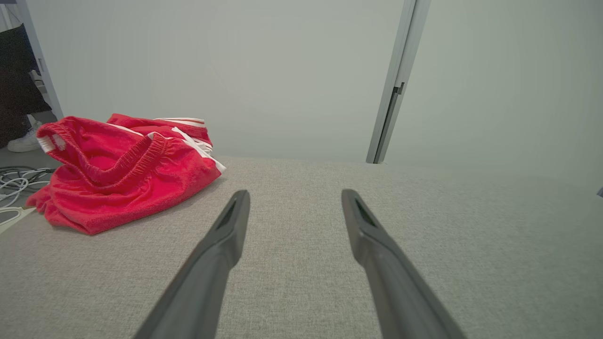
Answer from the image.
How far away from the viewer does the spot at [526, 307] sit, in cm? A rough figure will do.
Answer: I'd say 20 centimeters.
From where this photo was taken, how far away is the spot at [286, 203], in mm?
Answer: The depth is 310 millimeters.
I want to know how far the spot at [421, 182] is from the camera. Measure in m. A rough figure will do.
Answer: 0.40 meters or so.
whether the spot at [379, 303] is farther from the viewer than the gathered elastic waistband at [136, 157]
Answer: no
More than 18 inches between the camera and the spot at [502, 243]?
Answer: no
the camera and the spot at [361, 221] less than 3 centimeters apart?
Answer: no
